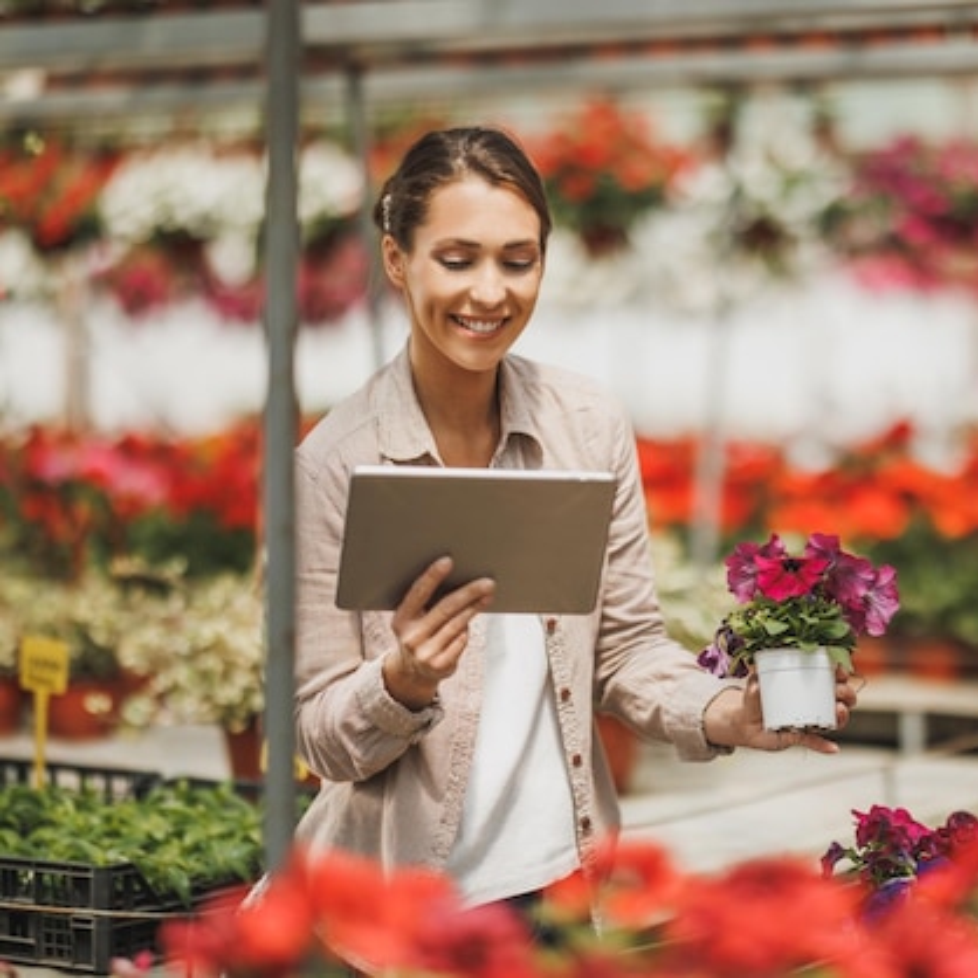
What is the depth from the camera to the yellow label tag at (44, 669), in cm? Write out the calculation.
Edge pixels: (45, 636), (45, 693)
Actual size across the view ≈ 9.6 cm
Size in pixels = 693 - 636 = 57 px
Focal length ≈ 2250 px
Distance = focal length * actual size / size in pixels = 2250 * 9.6 / 57 = 378.9 cm
